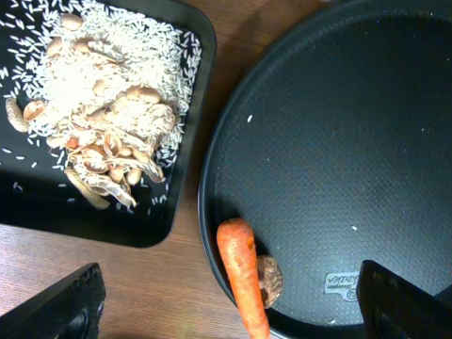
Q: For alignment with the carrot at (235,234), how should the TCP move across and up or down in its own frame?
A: 3 millimetres to the right; 94 millimetres down
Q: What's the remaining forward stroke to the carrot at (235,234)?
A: About 143 millimetres
